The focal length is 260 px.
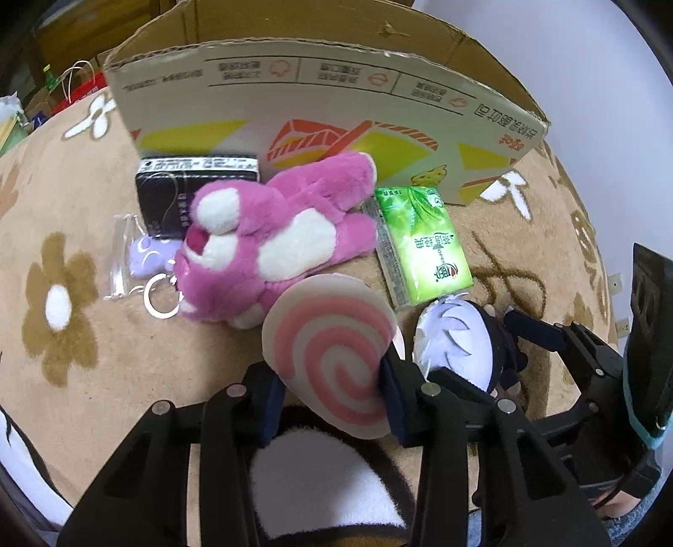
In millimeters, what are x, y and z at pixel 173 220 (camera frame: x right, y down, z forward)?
(-85, -29, 117)

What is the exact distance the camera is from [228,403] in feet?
0.227

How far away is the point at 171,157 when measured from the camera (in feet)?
0.335

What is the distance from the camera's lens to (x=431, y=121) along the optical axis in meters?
0.107

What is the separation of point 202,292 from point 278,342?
0.135 ft

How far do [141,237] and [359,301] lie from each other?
0.136 meters

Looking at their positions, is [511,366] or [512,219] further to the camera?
[512,219]

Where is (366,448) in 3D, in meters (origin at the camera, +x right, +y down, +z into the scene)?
(0.021, 0.107, 0.134)

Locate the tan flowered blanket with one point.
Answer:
(84, 189)

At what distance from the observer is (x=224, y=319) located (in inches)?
4.60

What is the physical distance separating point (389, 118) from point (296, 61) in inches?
2.11

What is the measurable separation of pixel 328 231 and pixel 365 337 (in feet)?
0.189

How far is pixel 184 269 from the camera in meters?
0.101

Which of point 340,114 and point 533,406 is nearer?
point 340,114

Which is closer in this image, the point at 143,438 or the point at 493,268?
the point at 143,438

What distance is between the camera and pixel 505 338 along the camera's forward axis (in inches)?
5.52

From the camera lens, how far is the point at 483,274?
18.3cm

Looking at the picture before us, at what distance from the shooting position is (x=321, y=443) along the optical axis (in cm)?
12.9

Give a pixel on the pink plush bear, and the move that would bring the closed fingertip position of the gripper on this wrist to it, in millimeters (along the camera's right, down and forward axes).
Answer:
(269,236), offset (-27, -52, -21)
